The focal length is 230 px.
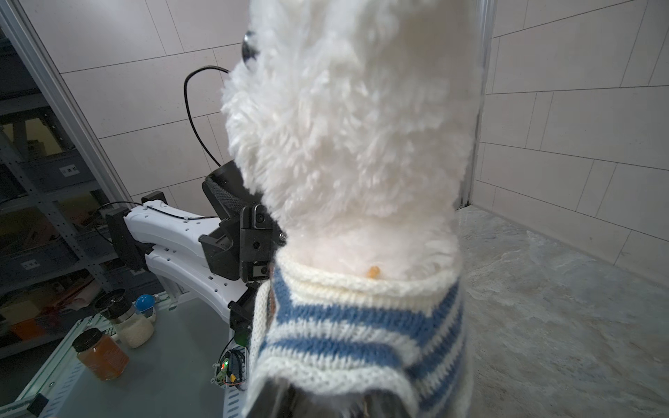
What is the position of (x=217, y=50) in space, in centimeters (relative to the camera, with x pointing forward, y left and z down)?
(53.5, 23.9, -37.3)

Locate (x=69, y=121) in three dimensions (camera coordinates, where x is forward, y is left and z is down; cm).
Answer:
(48.8, 52.4, -20.5)

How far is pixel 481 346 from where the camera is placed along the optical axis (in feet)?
1.39

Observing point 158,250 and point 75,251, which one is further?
point 75,251

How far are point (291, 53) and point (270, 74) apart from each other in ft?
0.04

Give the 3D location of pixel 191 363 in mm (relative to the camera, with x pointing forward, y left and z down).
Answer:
(502, 280, 276)

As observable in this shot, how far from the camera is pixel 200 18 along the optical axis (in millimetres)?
508

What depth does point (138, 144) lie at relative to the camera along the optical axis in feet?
1.81

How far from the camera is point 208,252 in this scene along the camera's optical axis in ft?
1.03

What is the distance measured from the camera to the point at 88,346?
1.520ft

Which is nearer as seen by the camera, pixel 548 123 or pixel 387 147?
pixel 387 147

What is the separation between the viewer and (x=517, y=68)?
613 millimetres

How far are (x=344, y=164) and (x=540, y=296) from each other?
24.49 inches

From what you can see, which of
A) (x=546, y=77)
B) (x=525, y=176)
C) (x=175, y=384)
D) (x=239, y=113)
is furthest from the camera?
(x=525, y=176)

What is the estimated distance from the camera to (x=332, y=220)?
87 millimetres

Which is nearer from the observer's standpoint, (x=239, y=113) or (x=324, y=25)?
(x=324, y=25)

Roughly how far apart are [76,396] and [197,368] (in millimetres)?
258

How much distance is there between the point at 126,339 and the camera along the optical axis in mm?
545

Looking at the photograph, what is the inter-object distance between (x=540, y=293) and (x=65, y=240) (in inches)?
93.27

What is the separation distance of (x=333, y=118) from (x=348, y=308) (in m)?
0.06

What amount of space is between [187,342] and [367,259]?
0.63 metres

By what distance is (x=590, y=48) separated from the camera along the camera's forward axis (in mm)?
484

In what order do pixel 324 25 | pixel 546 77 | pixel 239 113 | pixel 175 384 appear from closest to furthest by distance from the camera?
pixel 324 25 → pixel 239 113 → pixel 175 384 → pixel 546 77
